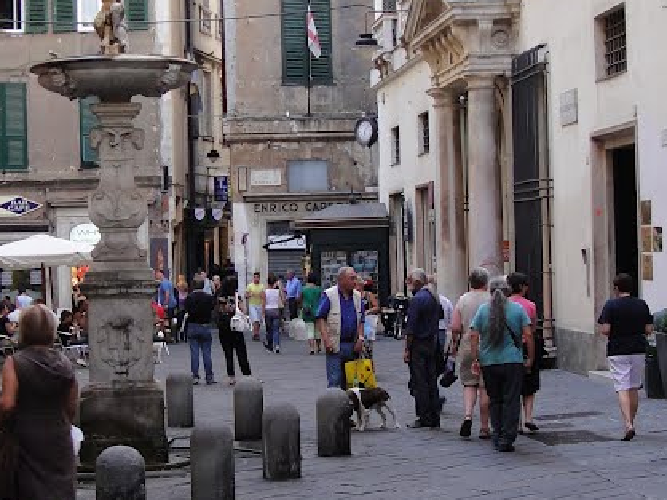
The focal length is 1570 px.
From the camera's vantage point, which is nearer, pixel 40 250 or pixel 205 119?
pixel 40 250

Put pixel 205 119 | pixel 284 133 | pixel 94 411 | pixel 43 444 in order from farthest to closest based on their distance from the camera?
pixel 205 119 > pixel 284 133 > pixel 94 411 > pixel 43 444

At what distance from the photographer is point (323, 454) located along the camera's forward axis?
13686mm

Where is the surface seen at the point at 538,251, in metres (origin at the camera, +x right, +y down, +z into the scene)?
(2.93, 0.02, 22.74)

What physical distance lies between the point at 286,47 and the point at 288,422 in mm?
32482

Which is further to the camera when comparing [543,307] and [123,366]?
[543,307]

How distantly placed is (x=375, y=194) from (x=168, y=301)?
36.6 ft

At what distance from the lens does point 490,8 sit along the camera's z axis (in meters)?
24.2

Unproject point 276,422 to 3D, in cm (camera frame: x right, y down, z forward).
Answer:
(-44, 133, 1217)

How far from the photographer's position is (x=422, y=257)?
105ft

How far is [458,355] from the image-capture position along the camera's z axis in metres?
15.8

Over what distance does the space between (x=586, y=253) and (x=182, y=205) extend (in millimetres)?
29713

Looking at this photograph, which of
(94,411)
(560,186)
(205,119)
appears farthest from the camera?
(205,119)

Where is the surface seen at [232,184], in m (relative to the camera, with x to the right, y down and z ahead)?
(-2.88, -1.86, 44.44)

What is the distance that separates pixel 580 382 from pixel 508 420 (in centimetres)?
639

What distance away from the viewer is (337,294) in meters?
16.7

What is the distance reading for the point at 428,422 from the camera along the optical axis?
53.1 feet

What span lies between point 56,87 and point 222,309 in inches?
405

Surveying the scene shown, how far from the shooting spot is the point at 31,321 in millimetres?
8192

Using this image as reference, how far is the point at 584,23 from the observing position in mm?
20311

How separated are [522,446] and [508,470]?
5.30 ft

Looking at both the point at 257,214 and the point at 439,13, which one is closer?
the point at 439,13

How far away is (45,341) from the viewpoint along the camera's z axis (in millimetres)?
8285
